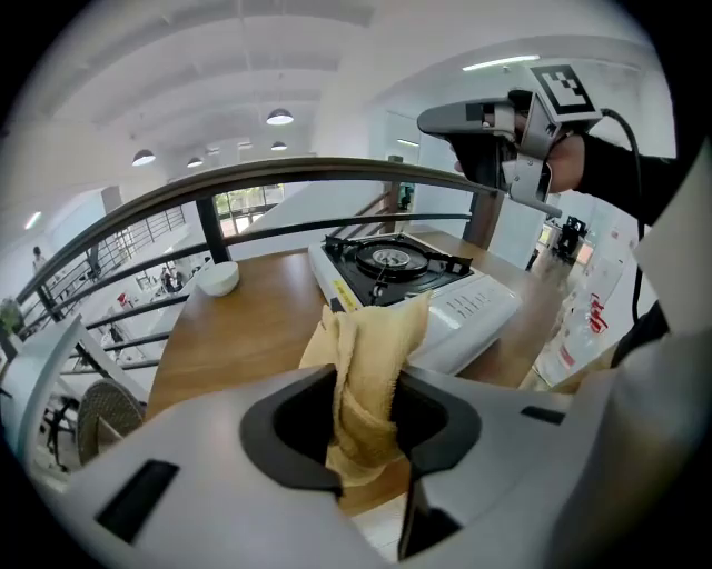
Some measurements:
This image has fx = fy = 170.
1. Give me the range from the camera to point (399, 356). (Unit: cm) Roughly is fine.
approximately 8 centimeters
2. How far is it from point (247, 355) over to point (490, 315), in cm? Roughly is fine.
approximately 33 centimeters
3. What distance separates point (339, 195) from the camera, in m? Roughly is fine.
approximately 2.03 meters
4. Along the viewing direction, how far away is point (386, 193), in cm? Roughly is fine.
approximately 217 centimeters
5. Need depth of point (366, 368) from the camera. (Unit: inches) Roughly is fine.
approximately 3 inches
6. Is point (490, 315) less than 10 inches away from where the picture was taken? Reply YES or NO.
YES
